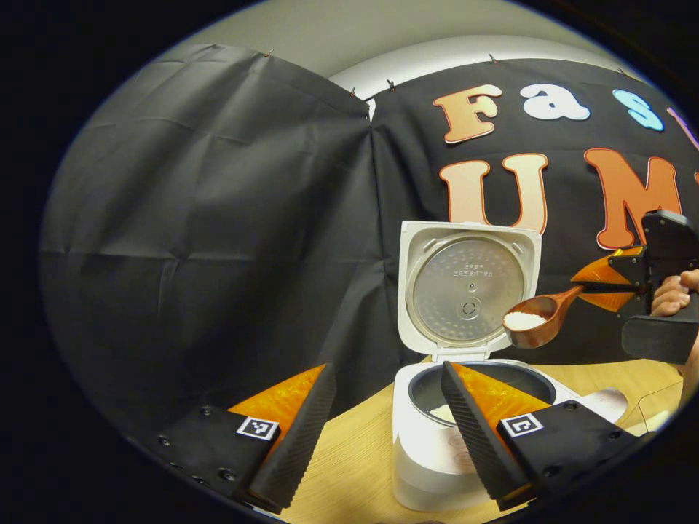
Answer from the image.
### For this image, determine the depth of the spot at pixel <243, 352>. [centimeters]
52.9

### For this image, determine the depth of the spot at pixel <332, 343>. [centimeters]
68.2

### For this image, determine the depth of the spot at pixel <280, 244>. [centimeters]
62.9

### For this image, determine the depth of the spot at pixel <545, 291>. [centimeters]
43.9

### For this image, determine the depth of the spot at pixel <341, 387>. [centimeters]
65.1

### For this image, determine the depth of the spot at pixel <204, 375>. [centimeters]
44.8

